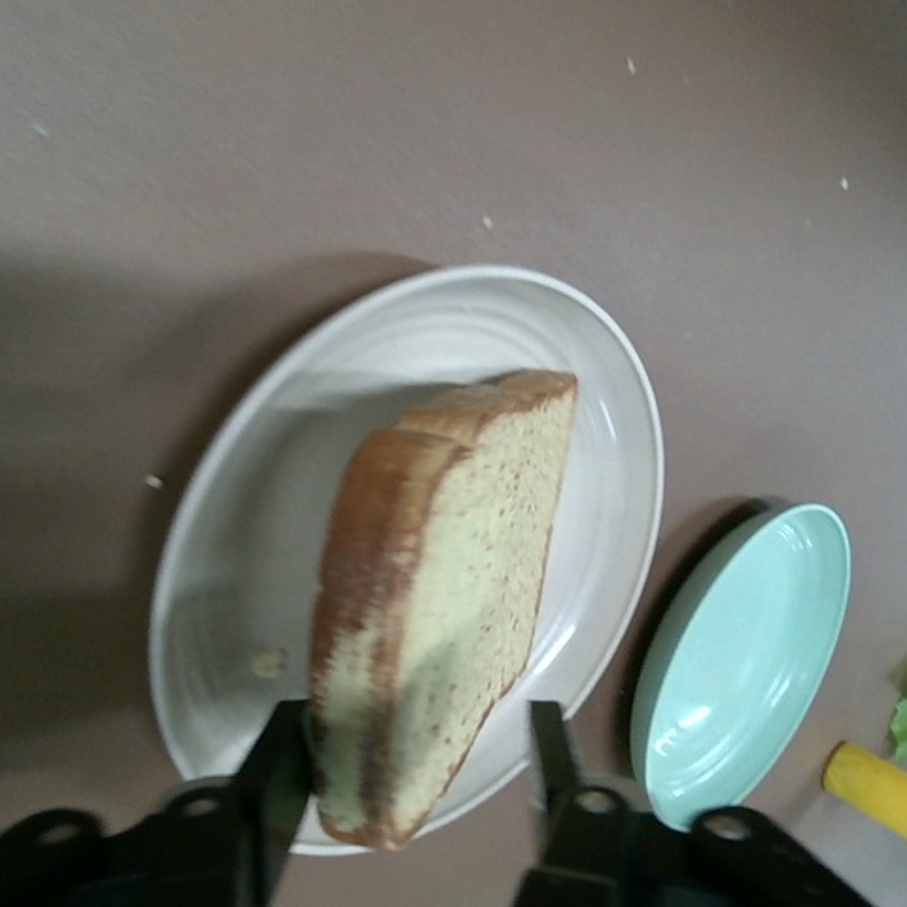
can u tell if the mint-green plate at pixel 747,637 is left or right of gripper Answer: Should be right.
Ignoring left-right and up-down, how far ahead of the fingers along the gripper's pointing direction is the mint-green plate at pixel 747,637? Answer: I'd say 27.1 cm.
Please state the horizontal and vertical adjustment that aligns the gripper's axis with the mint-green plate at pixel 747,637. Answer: The gripper should go 18.0 cm to the right and 6.8 cm down.
